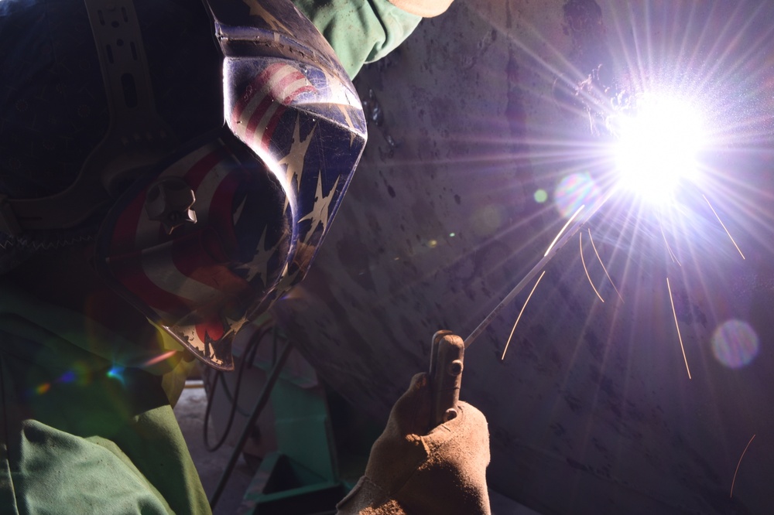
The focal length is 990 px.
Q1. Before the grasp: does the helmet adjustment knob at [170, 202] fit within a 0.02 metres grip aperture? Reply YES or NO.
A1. NO.

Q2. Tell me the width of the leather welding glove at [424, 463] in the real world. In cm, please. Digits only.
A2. 11

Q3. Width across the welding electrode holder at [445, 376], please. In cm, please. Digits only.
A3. 3

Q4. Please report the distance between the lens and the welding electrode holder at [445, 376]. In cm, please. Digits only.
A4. 88

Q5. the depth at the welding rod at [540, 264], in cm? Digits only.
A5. 95

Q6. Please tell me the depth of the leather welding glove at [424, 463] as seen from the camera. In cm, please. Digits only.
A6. 90

